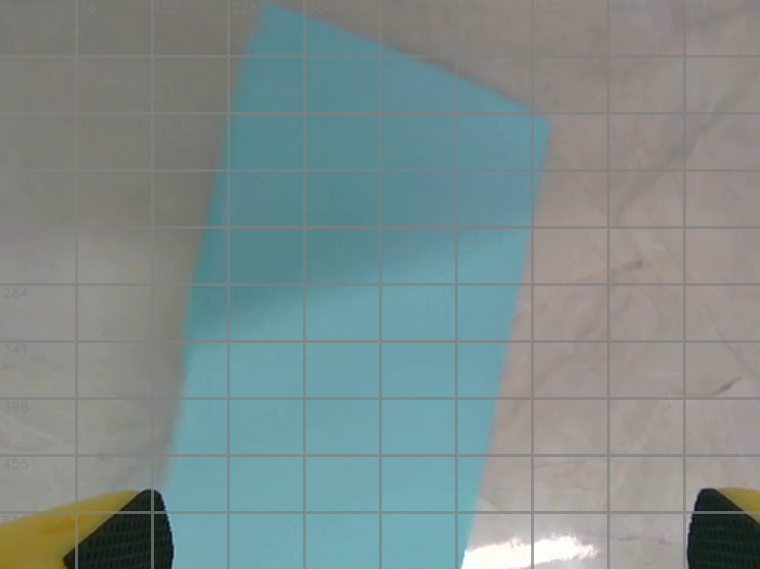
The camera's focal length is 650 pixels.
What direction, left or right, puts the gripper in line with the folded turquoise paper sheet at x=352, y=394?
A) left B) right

A

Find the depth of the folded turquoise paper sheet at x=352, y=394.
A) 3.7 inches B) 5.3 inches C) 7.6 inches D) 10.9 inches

C

